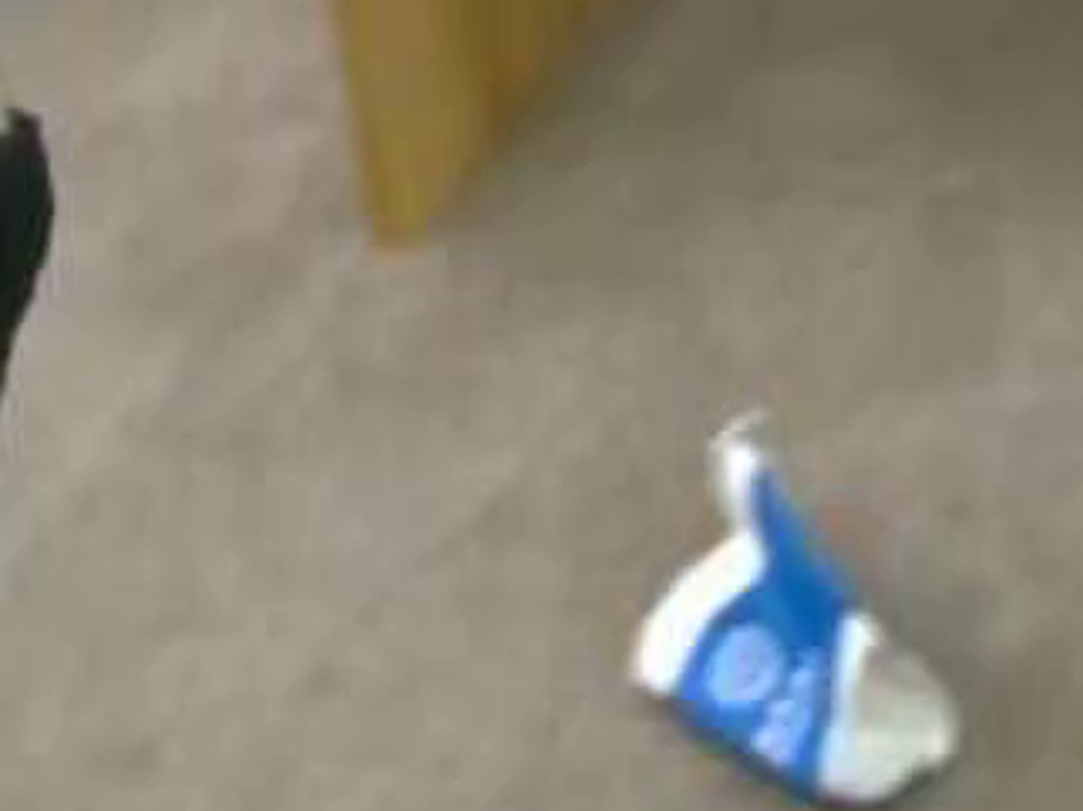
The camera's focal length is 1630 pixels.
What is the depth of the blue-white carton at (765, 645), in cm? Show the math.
Real size ~ 7.6 cm
Opposite edges: (673, 711), (849, 587)
Size in pixels = sqrt((849 - 673)**2 + (711 - 587)**2) = 215 px
Depth = focal length * real size / size in pixels = 1630 * 7.6 / 215 = 57.6 cm
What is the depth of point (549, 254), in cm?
90.5
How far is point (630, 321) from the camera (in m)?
0.84
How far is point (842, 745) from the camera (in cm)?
57.1
